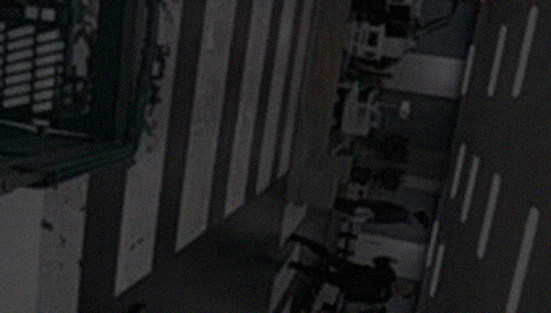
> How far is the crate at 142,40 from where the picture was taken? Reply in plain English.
0.41 meters, roughly.
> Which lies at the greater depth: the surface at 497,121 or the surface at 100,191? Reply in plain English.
It would be the surface at 497,121.
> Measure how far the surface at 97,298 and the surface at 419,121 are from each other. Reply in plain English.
12.33 meters or so.
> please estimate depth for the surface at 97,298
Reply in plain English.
Estimated at 2.40 meters.
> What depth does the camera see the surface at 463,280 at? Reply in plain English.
About 9.28 meters.
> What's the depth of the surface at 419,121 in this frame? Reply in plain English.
13.91 meters or so.
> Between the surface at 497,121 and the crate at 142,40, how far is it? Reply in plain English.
My estimate is 9.54 meters.
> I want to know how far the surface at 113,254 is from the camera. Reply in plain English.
2.48 meters.
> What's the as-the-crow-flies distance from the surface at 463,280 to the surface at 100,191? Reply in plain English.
About 8.15 meters.
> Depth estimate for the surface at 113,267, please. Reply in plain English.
Its depth is about 2.50 meters.
